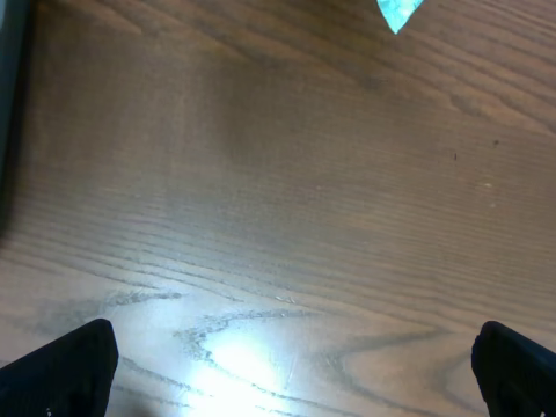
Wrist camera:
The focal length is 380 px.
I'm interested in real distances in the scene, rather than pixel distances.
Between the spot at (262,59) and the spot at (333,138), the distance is 0.079 m.
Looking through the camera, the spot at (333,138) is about 0.291 m away.
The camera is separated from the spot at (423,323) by 0.313 m.
